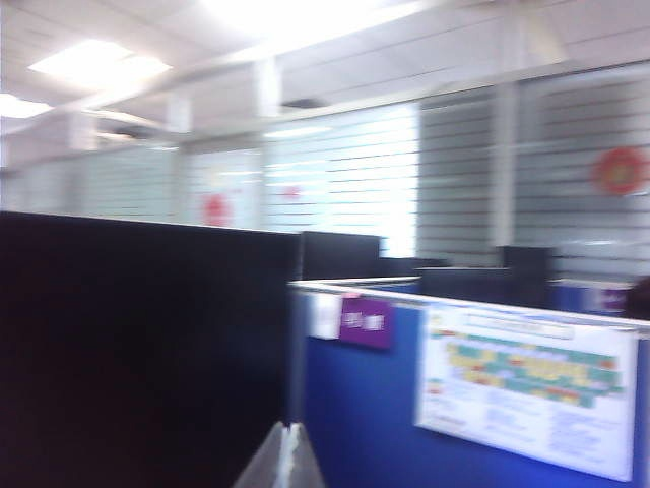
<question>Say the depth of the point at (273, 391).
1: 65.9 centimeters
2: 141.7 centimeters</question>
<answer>1</answer>
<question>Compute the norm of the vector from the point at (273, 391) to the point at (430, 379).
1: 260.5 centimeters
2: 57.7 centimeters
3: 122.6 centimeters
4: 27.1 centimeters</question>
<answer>4</answer>
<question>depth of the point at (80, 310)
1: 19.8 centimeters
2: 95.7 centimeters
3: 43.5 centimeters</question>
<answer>3</answer>
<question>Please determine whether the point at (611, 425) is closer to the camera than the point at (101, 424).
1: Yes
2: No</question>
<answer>2</answer>
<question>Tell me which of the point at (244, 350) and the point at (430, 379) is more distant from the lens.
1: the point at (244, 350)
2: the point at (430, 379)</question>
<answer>2</answer>
